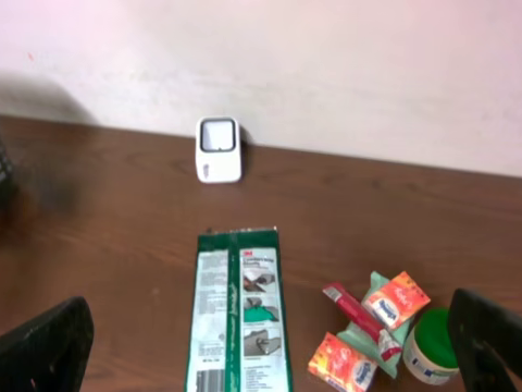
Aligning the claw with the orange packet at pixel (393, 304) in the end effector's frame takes 7 inches to the right and 10 inches down.
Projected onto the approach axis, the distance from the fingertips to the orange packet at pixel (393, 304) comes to 12 inches.
